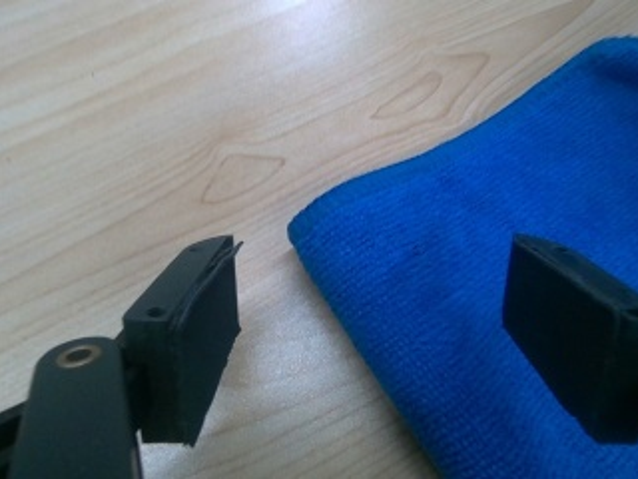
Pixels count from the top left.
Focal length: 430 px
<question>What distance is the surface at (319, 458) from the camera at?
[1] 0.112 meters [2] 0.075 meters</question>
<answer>1</answer>
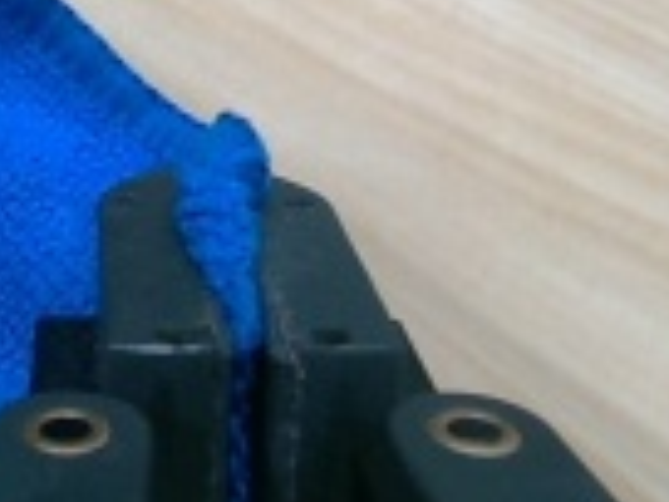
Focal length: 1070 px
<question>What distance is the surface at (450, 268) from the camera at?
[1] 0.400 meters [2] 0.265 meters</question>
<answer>2</answer>
